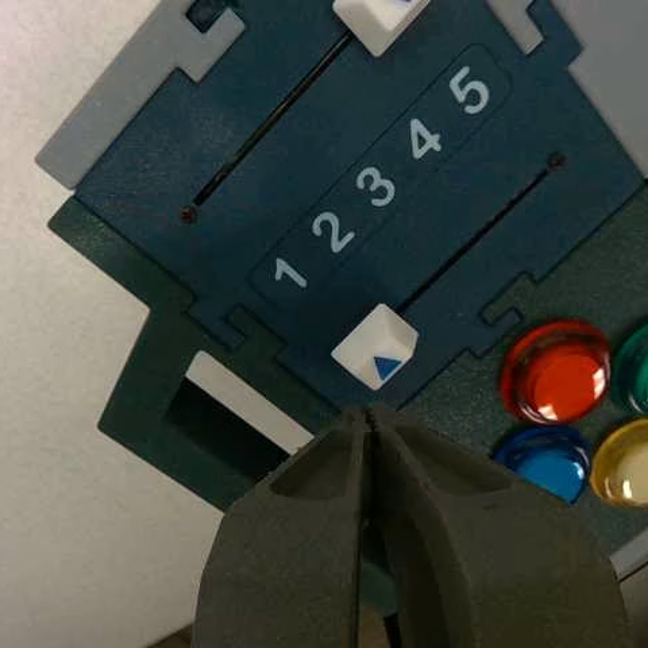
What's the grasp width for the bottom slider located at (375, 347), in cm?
about 1.9 cm
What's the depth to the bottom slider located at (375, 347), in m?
about 0.142 m
